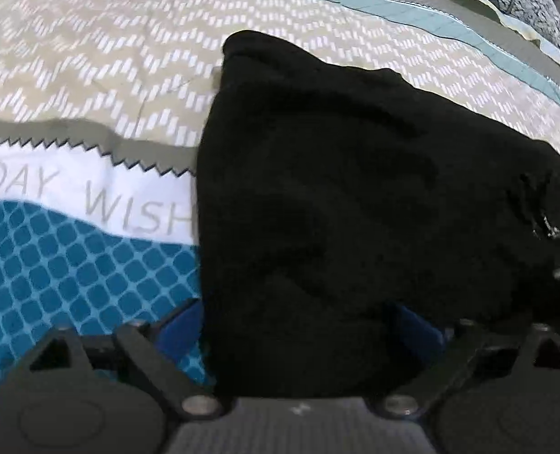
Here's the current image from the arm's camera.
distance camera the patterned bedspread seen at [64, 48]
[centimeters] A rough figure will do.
19
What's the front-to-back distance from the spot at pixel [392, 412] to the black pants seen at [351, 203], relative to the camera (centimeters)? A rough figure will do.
11
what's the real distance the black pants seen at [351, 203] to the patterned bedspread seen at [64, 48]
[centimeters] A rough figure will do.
24
